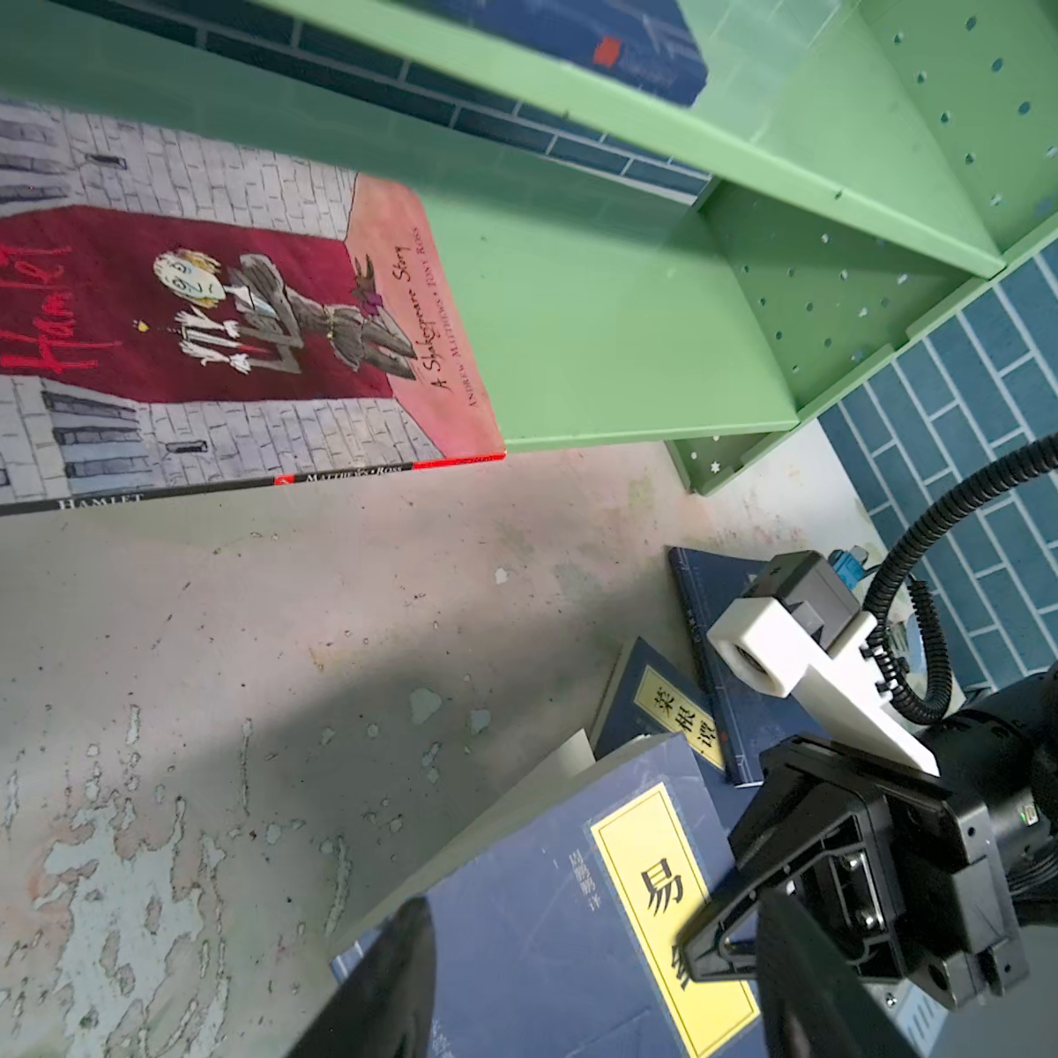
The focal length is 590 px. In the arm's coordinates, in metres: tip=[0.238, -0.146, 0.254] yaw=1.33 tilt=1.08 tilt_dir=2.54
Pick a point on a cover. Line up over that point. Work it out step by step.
Cover: at (114, 310)
Going straight down, the gripper lands at: (291, 931)
Gap right in the picture ≈ -0.116 m
Gap up in the picture ≈ 0.168 m
Picture right, in the arm's axes = (cos(yaw), sin(yaw)) = (cos(1.33), sin(1.33)) = (0.238, 0.971)
Picture up, in the arm's axes = (-sin(yaw), cos(yaw)) = (-0.971, 0.238)
Move = gap right × picture right + gap up × picture up = -0.116 × (0.238, 0.971) + 0.168 × (-0.971, 0.238) = (-0.191, -0.073) m
Target = tip + move = (0.238, -0.146) + (-0.191, -0.073) = (0.047, -0.219) m
Distance to move = √((-0.191)² + (-0.073)²) = 0.204 m
Lined up before moving (within 0.02 m)? 0.204 ≥ 0.02, so no
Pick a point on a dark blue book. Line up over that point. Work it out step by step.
Dark blue book: at (760, 721)
Going straight down, the gripper lands at: (291, 931)
Gap right in the picture ≈ 0.305 m
Gap up in the picture ≈ 0.130 m
Picture right, in the arm's axes = (cos(yaw), sin(yaw)) = (cos(1.33), sin(1.33)) = (0.238, 0.971)
Picture up, in the arm's axes = (-sin(yaw), cos(yaw)) = (-0.971, 0.238)
Move = gap right × picture right + gap up × picture up = 0.305 × (0.238, 0.971) + 0.130 × (-0.971, 0.238) = (-0.054, 0.327) m
Target = tip + move = (0.238, -0.146) + (-0.054, 0.327) = (0.184, 0.181) m
Distance to move = √((-0.054)² + 0.327²) = 0.331 m
Lined up before moving (within 0.02 m)? 0.331 ≥ 0.02, so no
